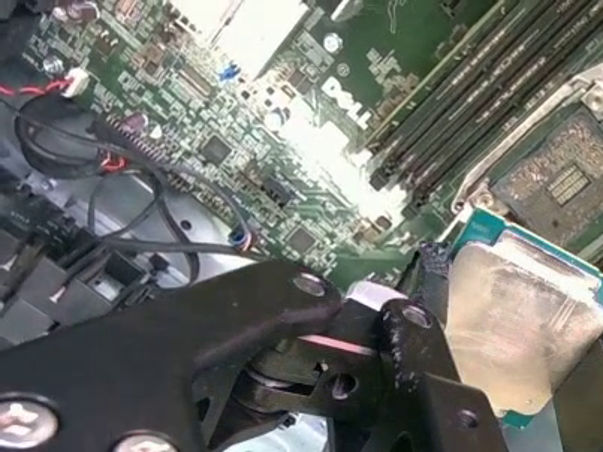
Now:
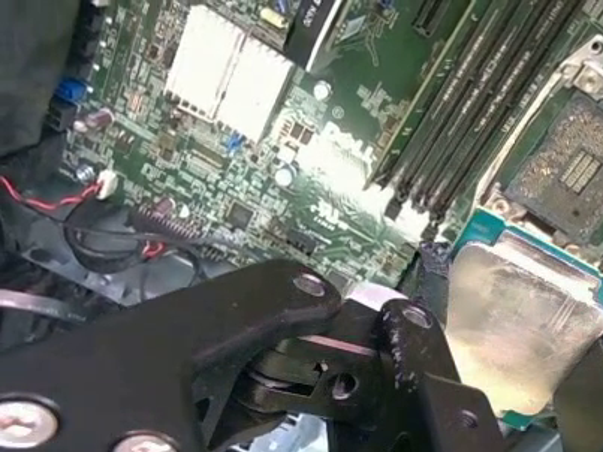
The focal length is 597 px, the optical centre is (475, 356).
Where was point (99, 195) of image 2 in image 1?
[65, 92]
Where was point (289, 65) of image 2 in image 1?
[305, 8]
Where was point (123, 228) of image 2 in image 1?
[84, 133]
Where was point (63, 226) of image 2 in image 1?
[16, 116]
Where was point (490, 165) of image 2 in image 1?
[483, 158]
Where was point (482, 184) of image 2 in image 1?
[471, 176]
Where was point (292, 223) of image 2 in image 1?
[270, 171]
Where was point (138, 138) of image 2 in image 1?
[122, 43]
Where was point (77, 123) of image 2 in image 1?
[57, 10]
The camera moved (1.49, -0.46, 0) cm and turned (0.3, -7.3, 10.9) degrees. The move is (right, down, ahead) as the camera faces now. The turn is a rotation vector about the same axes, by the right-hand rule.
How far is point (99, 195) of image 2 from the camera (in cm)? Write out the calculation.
Match in image 1: (65, 92)
Lens distortion: too large to triangulate
Depth ~ 29.0 cm
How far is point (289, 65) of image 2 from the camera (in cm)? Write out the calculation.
Match in image 1: (305, 8)
Lens distortion: small
Corrected for the turn = (305, 8) rotated by (-0.3, 7.3, -10.9) degrees = (325, 54)
Shift in x = 325 - 289 = 36 px
Pixels from centre = 325 - 475 = -150 px
Depth = (focal length * move right - pixels from centre * move ahead) / shift = (597 * 1.49 - (-150) * 0) / 36 = (889.53 - 0) / 36 = 889.53 / 36 = 24.7 cm
